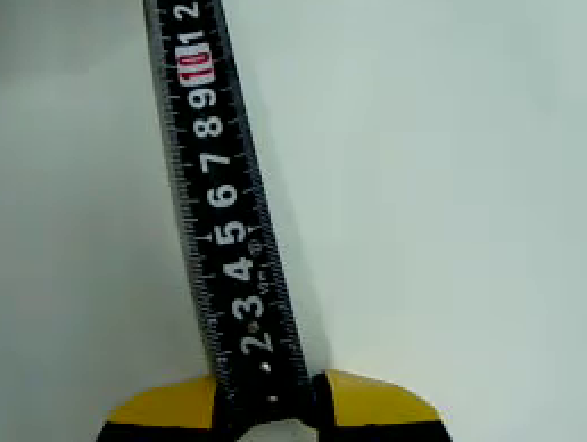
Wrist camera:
What distance separates the blade at pixel column 221, row 158 from the camera? Round it. Reply in plain English. Measured from the camera, the blade at pixel column 221, row 158 is 12 cm away.
Would pixel column 333, row 281 be more than 24 cm from the camera in this shot? Write 1 for yes and 0 for no. 0
Looking at this photo, what's the depth of pixel column 103, row 347? Round it. Reply in plain English. From where the picture was taken, pixel column 103, row 347 is about 13 cm away.
Along the viewing direction, how far away is pixel column 333, row 424? Round it. Reply in plain English. Seen from the camera, pixel column 333, row 424 lies at a depth of 9 cm.
What's the camera's distance to pixel column 19, row 413? Round it. Reply in plain English. The camera sees pixel column 19, row 413 at a depth of 13 cm.
Find the distance between pixel column 515, row 406 and the camera. Round it. Reply in plain English. As far as I can tell, pixel column 515, row 406 is 13 cm from the camera.
How far is the blade at pixel column 221, row 158 to pixel column 96, row 374? Round it. Reply in plain English. Going straight from the blade at pixel column 221, row 158 to pixel column 96, row 374 covers 8 cm.
For this image, determine the depth of pixel column 73, row 194. Round it. Reply in plain English. The range from the camera to pixel column 73, row 194 is 14 cm.
